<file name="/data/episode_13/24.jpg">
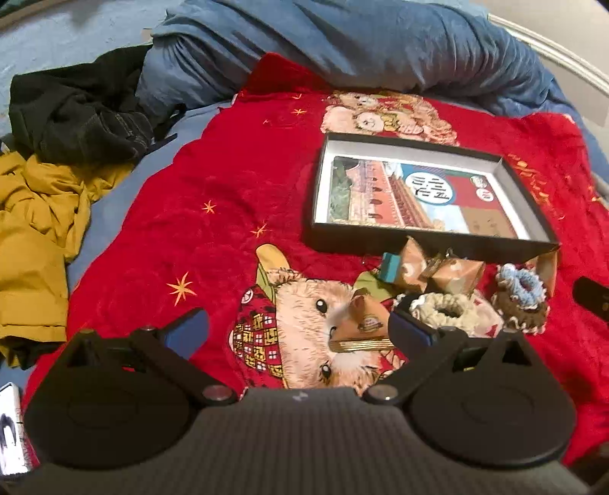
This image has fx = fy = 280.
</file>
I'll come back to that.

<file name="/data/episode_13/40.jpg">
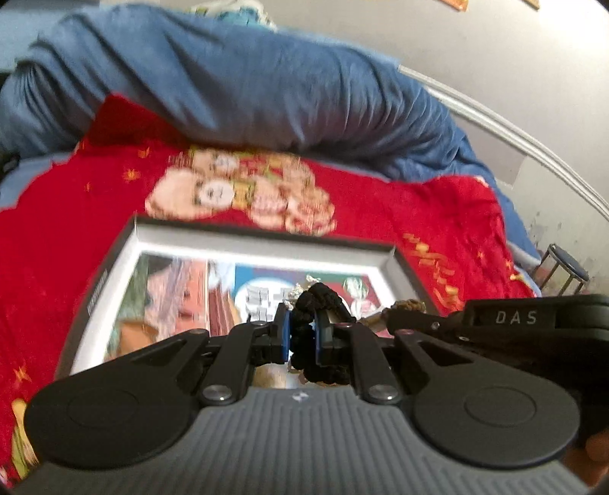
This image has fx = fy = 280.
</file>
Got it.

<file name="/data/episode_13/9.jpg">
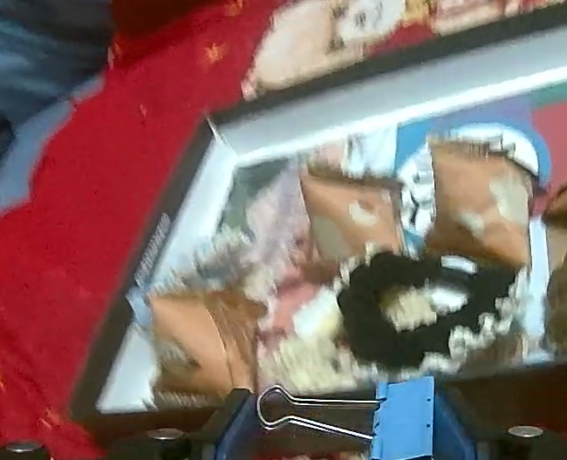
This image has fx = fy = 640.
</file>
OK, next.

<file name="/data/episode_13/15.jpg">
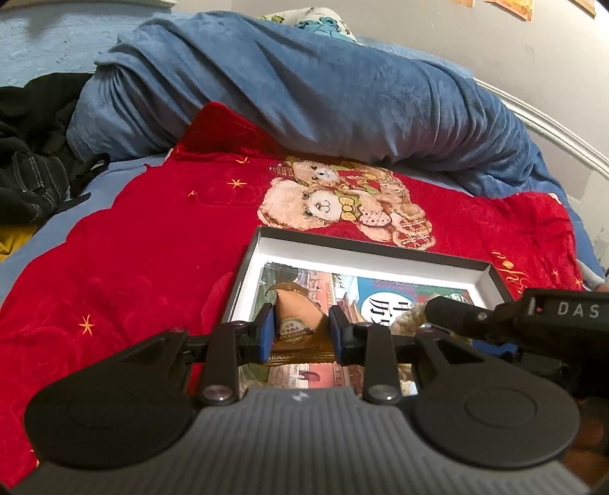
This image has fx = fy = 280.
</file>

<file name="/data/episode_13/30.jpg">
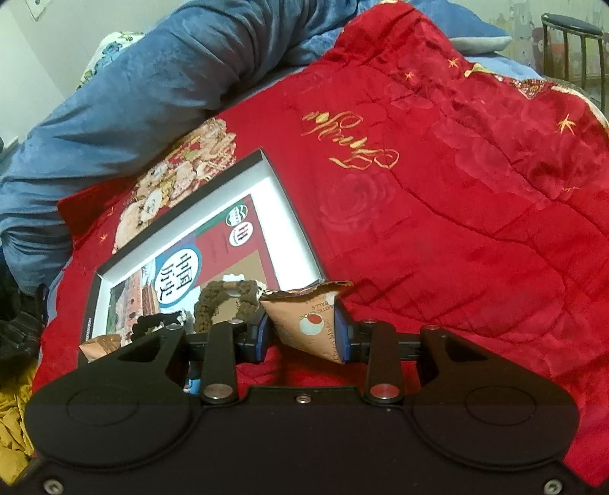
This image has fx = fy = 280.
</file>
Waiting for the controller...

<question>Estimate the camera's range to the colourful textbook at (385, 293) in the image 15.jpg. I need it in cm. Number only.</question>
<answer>30.5</answer>
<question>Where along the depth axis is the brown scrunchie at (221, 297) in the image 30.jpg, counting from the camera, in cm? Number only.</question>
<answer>24.3</answer>
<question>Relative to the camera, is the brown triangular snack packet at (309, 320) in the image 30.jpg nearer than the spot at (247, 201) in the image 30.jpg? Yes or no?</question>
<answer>Yes.</answer>
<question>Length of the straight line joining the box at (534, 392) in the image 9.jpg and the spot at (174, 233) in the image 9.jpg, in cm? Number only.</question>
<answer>23.0</answer>
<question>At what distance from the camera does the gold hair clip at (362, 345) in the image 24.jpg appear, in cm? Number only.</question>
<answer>22.3</answer>
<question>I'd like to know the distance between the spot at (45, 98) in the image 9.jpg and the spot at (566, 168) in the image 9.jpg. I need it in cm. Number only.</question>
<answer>63.3</answer>
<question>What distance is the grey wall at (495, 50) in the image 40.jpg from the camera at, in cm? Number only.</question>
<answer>77.5</answer>
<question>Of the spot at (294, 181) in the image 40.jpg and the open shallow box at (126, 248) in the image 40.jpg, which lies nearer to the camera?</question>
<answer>open shallow box at (126, 248) in the image 40.jpg</answer>
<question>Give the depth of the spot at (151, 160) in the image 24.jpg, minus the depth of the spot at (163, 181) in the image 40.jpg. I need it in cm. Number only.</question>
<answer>6.5</answer>
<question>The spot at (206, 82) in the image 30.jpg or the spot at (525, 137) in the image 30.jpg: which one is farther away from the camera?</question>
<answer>spot at (206, 82) in the image 30.jpg</answer>
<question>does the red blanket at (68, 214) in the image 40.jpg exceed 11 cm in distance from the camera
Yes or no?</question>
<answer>Yes.</answer>
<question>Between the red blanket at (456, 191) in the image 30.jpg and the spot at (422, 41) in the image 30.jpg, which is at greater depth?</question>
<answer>spot at (422, 41) in the image 30.jpg</answer>
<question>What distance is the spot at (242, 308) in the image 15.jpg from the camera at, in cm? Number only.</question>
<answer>25.7</answer>
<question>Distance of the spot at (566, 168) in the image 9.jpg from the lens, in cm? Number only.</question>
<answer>26.7</answer>
